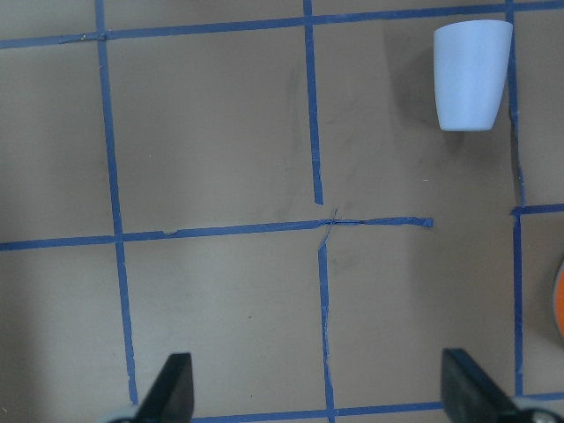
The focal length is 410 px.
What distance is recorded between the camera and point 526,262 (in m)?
0.497

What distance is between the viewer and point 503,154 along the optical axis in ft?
1.600

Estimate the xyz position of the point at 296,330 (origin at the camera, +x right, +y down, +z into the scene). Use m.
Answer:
(0.016, 0.143, 0.502)

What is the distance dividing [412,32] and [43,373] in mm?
609

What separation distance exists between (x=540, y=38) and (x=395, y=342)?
402 millimetres

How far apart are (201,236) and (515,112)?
1.323 feet

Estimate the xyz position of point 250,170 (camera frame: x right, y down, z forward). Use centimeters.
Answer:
(-3.9, -5.1, 48.7)

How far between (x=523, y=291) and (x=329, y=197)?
0.265m

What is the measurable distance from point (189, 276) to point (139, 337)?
10.0cm

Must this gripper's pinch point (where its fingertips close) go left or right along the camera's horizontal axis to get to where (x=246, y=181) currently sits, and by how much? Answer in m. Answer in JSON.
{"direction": "left", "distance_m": 0.056}

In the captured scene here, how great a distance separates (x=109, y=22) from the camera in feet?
1.551

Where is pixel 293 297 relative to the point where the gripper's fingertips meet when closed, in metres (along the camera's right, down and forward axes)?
(0.000, 0.045, 0.339)

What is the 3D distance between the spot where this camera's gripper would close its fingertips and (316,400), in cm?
39.1

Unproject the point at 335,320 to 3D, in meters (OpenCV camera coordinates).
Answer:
(0.064, 0.131, 0.501)

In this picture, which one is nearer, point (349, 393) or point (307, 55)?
point (307, 55)

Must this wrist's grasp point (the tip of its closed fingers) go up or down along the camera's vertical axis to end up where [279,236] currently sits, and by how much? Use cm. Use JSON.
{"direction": "up", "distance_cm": 3.0}

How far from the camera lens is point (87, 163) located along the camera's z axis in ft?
1.593

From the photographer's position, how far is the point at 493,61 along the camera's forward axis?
1.356ft

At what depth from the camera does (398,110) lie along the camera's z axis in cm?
48.3

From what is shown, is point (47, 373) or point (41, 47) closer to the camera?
point (41, 47)

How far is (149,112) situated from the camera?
0.481 m

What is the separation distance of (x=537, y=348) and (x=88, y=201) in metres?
0.578

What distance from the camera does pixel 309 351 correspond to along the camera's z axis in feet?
1.654

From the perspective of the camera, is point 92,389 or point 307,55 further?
point 92,389

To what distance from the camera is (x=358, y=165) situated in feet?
1.598
